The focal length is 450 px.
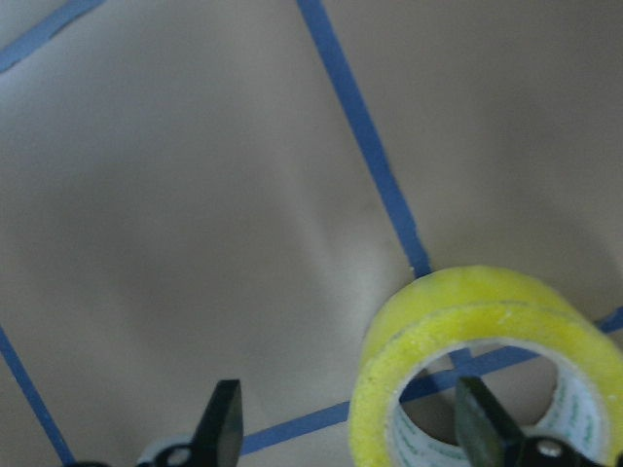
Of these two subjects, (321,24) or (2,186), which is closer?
(321,24)

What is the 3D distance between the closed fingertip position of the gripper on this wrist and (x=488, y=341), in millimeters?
54

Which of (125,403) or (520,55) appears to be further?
(125,403)

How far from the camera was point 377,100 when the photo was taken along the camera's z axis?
0.196 m

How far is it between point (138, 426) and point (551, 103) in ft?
0.867

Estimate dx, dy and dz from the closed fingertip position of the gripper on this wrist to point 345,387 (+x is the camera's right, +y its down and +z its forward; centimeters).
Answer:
(0.4, 2.0, 6.8)

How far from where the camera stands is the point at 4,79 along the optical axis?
0.224 m

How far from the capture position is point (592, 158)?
0.612 ft

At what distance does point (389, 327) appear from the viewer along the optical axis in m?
0.185

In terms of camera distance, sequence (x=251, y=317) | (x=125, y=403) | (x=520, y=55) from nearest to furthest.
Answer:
(x=520, y=55)
(x=251, y=317)
(x=125, y=403)

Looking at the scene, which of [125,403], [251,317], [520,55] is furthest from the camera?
[125,403]

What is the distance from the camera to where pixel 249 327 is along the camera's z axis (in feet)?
0.756

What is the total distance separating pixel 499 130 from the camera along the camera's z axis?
0.624 feet

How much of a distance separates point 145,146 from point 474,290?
16.3 centimetres

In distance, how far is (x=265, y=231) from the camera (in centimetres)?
21.8

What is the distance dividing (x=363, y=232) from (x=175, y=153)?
97 mm

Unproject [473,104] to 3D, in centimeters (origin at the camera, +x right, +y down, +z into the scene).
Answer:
(6.8, -5.5, 19.0)

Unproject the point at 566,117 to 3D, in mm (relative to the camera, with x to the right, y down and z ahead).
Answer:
(104, -48, 185)

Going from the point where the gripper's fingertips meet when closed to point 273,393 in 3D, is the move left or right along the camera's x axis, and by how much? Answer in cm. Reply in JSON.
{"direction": "left", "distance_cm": 3.3}

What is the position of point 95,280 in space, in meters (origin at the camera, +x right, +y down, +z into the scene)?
(-0.115, 0.024, 0.240)

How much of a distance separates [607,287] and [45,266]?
277 mm

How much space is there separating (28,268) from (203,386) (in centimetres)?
11.5

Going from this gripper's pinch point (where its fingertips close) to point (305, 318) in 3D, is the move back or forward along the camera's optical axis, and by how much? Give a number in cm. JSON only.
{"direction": "forward", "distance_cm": 6.4}

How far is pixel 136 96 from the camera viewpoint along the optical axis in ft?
0.704

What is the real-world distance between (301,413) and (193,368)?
0.062 meters

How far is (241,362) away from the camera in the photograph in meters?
0.235

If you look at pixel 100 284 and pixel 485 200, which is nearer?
pixel 485 200
